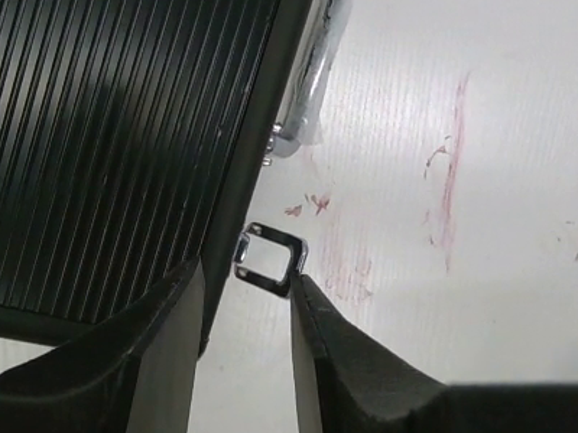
checking depth order, point (149, 7) or point (520, 315) nearer the camera?
Point (149, 7)

checking depth order, point (421, 367) or point (142, 171) nearer the camera?
Point (142, 171)

checking depth order, point (242, 329) or point (111, 194) nearer the camera?
Point (111, 194)

What's the camera depth reading for point (129, 129)?
~198 mm

